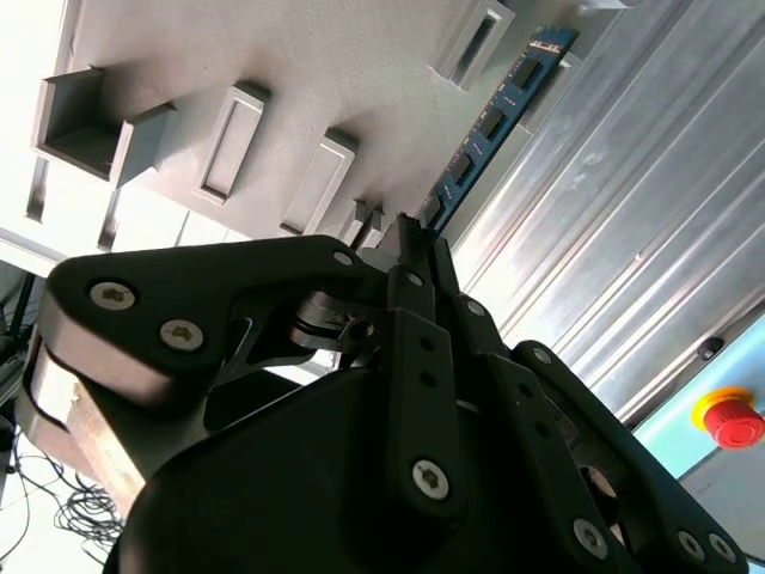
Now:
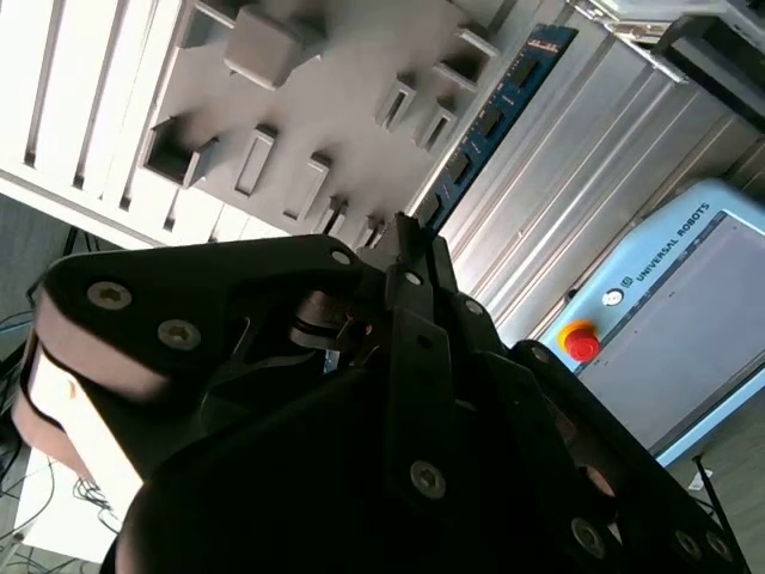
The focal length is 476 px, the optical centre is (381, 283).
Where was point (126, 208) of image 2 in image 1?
[37, 217]
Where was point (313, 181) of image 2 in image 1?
[330, 173]
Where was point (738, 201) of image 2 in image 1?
out of view
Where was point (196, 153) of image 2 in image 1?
[129, 124]
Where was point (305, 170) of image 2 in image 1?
[316, 156]
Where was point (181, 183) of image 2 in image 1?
[106, 174]
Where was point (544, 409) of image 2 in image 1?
on the gripper
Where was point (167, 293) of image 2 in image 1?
on the gripper
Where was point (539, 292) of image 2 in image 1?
[659, 340]
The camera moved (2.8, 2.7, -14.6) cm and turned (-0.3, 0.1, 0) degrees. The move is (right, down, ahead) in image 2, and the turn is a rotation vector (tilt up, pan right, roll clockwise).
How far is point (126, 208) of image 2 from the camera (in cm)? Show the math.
In image 1: (37, 217)
Lens distortion: small
Corrected for the turn = (37, 217) rotated by (0.3, -0.1, 0) degrees = (35, 214)
Parallax in x = 35 − 126 = -91 px
Pixels from centre = 35 − 381 = -346 px
Depth = (focal length × move right − pixels from centre × move ahead) / parallax = (476 × 2.8 − (-346) × (-14.6)) / (-91) = (1332.8 − 5051.6) / (-91) = -3718.8 / (-91) = 40.9 cm
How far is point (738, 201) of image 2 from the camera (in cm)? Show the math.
In image 1: out of view, so can't triangulate
Estimated depth ≈ 36.7 cm
